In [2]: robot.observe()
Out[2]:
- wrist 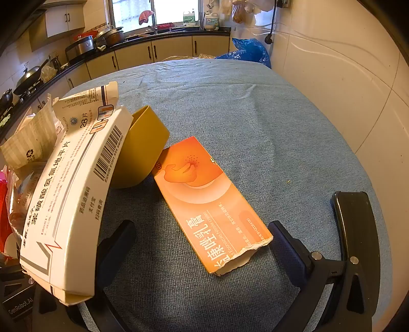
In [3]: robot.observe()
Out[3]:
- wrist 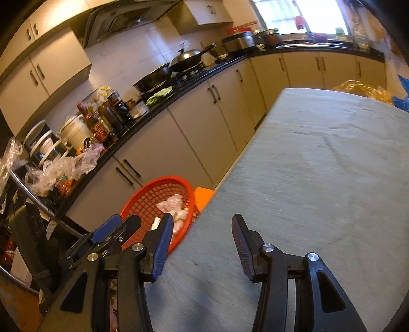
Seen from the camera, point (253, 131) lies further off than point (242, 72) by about 33.6 cm.
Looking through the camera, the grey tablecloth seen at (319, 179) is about 18.5 cm away.
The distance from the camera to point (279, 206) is 19.2 cm.
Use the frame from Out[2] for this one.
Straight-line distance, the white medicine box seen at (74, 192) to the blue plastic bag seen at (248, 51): 83.4 cm.
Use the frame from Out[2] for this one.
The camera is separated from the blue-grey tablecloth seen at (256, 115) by 20.0 cm.
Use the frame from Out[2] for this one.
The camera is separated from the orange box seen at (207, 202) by 10.1 cm.
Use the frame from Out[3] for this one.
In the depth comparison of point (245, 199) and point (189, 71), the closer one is point (245, 199).
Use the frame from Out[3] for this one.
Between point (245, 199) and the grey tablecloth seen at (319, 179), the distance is 12.2 cm.
